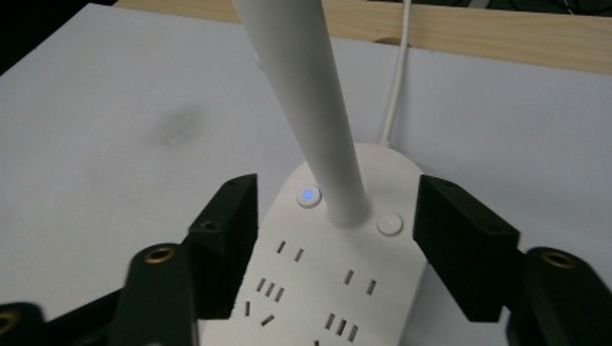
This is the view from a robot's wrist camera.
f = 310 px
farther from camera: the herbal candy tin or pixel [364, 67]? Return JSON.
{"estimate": null}
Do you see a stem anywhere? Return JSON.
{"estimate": true}
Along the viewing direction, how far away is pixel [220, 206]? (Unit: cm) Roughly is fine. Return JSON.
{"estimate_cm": 8}
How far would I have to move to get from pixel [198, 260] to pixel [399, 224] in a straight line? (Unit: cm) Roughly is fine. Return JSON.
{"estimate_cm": 13}
